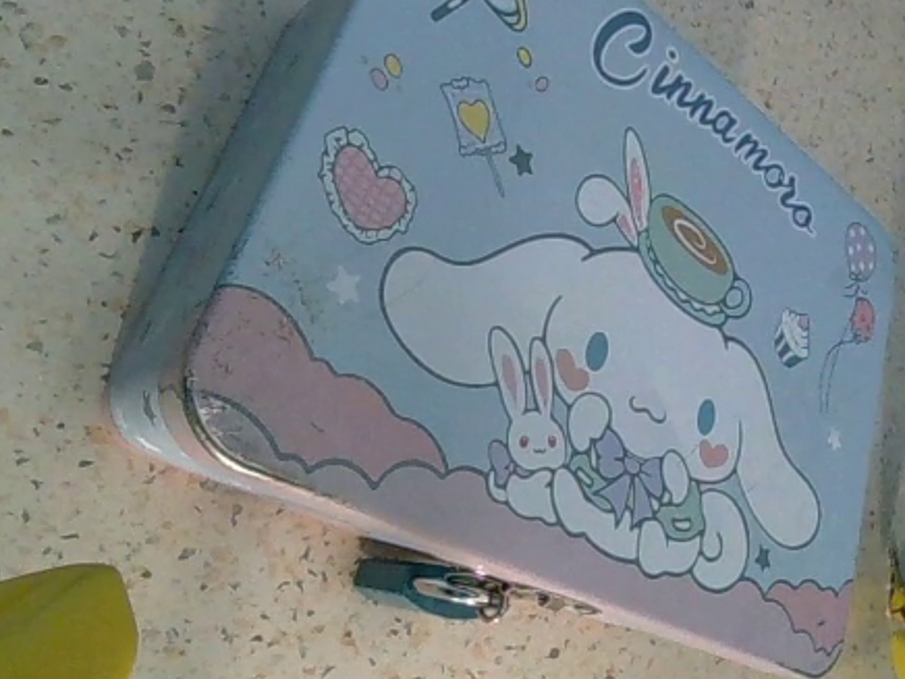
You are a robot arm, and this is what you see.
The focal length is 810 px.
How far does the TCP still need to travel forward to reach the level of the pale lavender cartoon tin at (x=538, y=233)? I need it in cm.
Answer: approximately 8.0 cm
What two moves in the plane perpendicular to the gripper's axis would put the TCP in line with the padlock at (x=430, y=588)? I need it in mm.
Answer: left: 22 mm / down: 64 mm
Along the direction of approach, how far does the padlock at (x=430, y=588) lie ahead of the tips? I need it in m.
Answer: approximately 0.066 m
